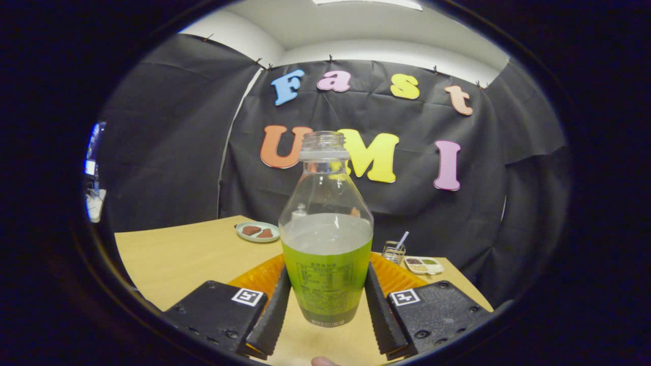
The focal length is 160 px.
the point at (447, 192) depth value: 661 mm
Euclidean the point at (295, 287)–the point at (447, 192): 832 mm
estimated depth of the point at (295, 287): 102 mm
